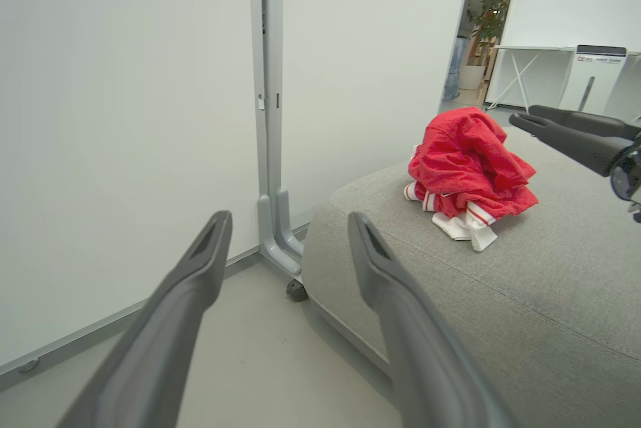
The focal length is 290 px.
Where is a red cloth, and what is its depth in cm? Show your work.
Position in the image: (464, 165)
Opposite edges: (428, 124), (501, 216)
Size in the image = sqrt((501 - 428)**2 + (216 - 124)**2) = 117 px
Physical size ~ 16.0 cm
Depth = focal length * physical size / size in the image = 290 * 16.0 / 117 = 39.7 cm
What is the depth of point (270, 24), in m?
0.614
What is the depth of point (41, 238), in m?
0.476
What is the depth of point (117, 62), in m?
0.460
